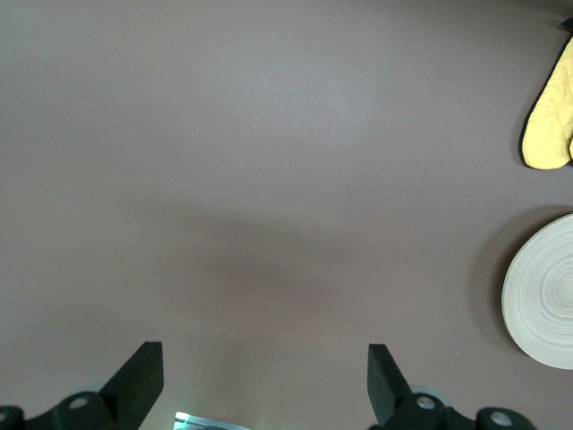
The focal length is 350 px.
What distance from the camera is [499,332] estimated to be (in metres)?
0.658

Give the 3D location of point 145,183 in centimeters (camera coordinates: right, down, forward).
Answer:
(-24.7, -6.1, 59.4)

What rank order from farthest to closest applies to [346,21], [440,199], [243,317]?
1. [243,317]
2. [440,199]
3. [346,21]

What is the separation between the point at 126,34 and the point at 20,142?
0.257 meters

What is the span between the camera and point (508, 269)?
2.074 ft

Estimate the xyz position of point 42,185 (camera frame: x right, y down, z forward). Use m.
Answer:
(-0.426, -0.057, 0.594)

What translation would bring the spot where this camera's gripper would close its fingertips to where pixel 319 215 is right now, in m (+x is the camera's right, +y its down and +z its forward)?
(0.062, -0.068, 0.442)

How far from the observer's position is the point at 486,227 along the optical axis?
0.616 metres

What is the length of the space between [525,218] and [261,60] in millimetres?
533

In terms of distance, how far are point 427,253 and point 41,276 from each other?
0.702 m

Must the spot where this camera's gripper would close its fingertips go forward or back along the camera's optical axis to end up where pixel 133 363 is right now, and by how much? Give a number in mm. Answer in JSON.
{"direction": "back", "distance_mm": 35}

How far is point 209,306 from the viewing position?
0.640 m

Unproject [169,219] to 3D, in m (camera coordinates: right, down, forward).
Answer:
(-0.209, 0.000, 0.607)

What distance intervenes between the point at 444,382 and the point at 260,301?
39.9 centimetres

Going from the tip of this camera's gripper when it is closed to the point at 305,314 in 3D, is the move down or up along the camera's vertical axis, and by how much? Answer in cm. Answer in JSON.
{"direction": "down", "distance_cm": 11.6}

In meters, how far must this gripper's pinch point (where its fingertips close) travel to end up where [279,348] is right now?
0.529

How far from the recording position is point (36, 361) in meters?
0.661

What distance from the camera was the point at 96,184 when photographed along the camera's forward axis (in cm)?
59.4

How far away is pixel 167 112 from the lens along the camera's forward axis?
1.873 ft

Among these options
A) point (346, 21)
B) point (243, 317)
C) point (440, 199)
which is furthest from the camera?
point (243, 317)

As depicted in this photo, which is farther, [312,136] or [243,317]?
[243,317]

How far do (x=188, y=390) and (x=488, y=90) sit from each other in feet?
2.518

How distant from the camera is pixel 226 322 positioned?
64.7 centimetres

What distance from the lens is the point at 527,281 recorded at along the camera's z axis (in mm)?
610

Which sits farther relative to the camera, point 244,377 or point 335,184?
point 244,377

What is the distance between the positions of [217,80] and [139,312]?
438mm

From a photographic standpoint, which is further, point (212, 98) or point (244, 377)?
point (244, 377)
